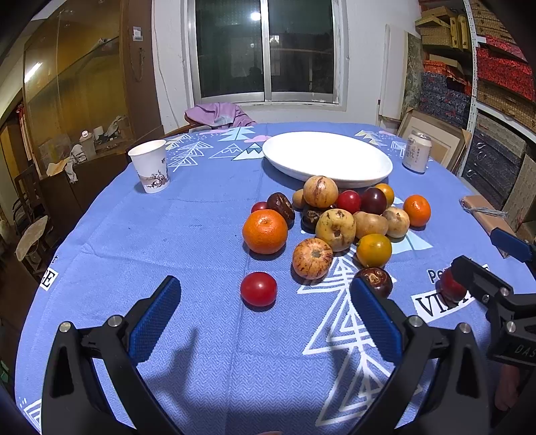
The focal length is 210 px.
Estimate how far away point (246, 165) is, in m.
0.40
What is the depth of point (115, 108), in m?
0.87
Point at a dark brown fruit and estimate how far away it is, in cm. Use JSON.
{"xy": [378, 278], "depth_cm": 16.2}
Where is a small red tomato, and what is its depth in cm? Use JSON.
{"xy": [257, 287], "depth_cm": 16.0}
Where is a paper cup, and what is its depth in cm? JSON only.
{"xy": [147, 156], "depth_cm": 29.3}
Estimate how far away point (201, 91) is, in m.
1.32
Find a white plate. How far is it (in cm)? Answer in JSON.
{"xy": [354, 163], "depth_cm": 39.1}
